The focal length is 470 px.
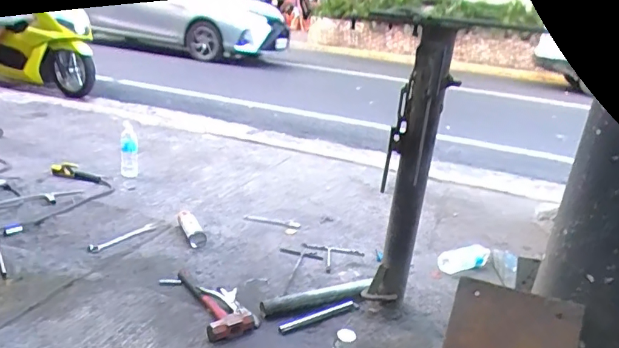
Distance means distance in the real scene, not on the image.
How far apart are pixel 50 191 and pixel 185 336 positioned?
128.3cm

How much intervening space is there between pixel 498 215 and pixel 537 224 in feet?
0.613

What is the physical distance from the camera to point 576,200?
1.153 m

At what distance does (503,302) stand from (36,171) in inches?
87.31

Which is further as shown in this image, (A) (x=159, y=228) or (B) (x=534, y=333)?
(A) (x=159, y=228)

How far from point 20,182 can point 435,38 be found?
2.037m

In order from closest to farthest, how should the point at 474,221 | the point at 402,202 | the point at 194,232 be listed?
the point at 402,202 < the point at 194,232 < the point at 474,221

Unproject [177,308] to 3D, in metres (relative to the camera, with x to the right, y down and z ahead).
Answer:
(-0.402, 0.410, 1.418)

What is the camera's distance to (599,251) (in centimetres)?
108.3

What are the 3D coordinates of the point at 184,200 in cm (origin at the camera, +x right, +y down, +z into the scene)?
(-59.8, 12.9, 221.9)

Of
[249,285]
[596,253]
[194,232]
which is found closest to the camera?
[596,253]

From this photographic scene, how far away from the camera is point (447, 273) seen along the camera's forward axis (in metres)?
1.756

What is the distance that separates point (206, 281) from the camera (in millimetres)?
1572

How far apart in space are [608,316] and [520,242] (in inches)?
42.79

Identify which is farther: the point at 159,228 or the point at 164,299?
the point at 159,228

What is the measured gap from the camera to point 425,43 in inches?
45.14

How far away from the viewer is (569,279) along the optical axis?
3.769 feet

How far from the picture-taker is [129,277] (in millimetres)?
1533

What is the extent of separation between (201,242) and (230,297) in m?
0.382

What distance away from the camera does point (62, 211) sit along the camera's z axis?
200.8 cm

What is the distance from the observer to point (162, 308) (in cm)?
141.2

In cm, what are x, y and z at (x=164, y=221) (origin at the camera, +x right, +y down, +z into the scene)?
(-61.5, 20.2, 196.8)

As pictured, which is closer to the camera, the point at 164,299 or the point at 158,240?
the point at 164,299
